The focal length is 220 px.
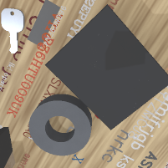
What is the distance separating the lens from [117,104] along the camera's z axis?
7.59 inches

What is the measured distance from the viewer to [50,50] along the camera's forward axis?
0.228m

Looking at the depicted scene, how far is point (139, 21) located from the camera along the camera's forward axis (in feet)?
0.688

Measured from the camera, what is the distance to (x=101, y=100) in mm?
193

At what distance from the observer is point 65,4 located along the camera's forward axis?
0.212m

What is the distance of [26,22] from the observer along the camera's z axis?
0.221 m

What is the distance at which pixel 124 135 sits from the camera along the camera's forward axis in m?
0.252

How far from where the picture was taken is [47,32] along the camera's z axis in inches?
8.76
